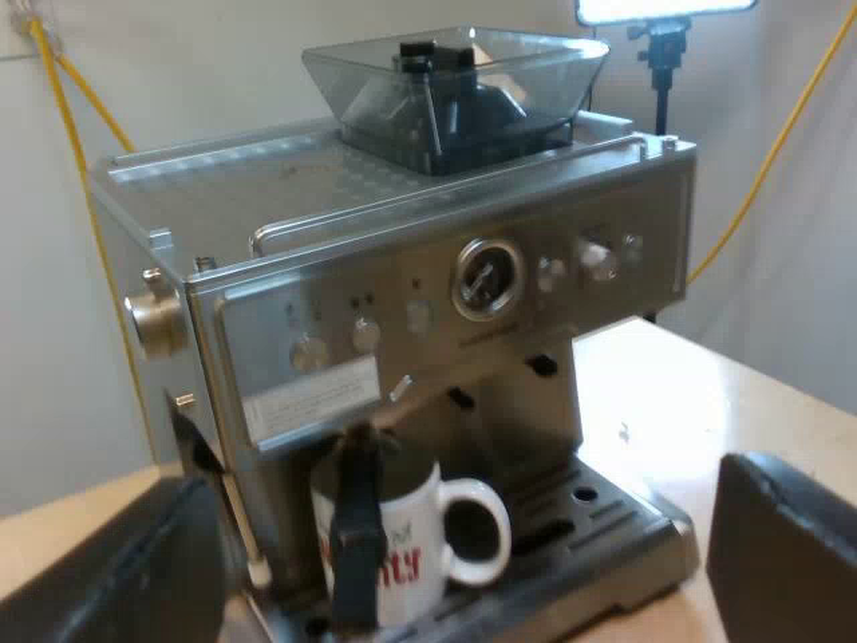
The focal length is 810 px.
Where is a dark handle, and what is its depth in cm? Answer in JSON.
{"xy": [355, 523], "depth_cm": 38.5}
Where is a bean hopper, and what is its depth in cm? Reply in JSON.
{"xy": [449, 87], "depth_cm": 43.4}
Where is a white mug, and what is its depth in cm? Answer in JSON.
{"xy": [418, 543], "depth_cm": 49.2}
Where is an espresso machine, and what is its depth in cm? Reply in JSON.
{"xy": [402, 308], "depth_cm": 40.3}
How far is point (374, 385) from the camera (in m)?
0.410
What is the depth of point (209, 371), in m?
0.363
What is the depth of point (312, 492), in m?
0.493
